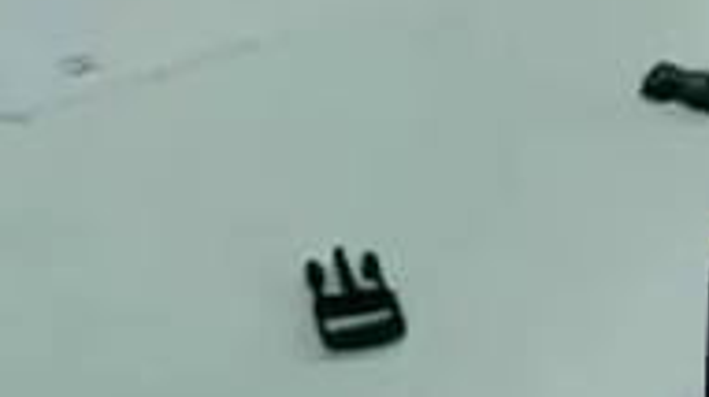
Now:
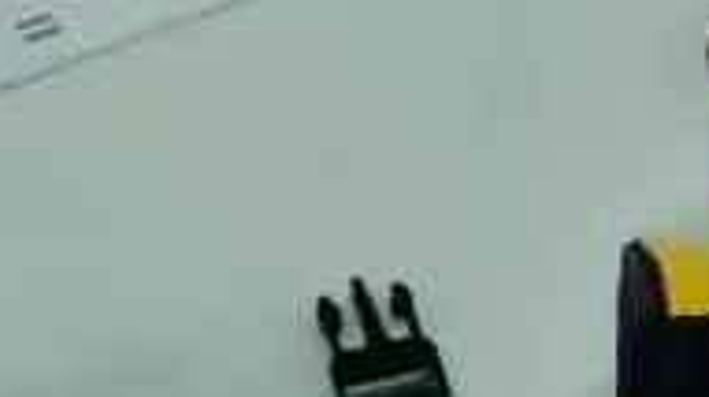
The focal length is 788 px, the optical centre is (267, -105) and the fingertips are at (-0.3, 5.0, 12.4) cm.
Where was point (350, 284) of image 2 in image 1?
[333, 250]
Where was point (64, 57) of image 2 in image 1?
[98, 84]
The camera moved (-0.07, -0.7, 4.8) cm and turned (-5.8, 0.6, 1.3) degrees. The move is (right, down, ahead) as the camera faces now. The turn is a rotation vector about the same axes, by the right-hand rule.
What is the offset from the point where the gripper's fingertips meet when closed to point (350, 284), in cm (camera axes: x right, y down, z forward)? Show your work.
In image 1: (333, 250)
Lens distortion: large, but it mostly cancels out here
Corrected for the turn = (333, 250) rotated by (5.8, -0.6, -1.3) degrees = (329, 156)
Parallax in y = 156 − 284 = -128 px
Pixels from centre = 156 − (-105) = 261 px
Depth = (focal length × move down − pixels from centre × move ahead) / parallax = (788 × (-0.7) − 261 × 4.8) / (-128) = (-551.6 − 1252.8) / (-128) = -1804.4 / (-128) = 14.1 cm
Right of the camera ≈ 1.6 cm
Down from the camera ≈ 7.6 cm
Offset = (right, down, depth) − fingertips = (1.6, 7.6, 14.1) − (-0.3, 5.0, 12.4) = (1.9, 2.6, 1.7) cm
Would closing now pinch that exact spot? no
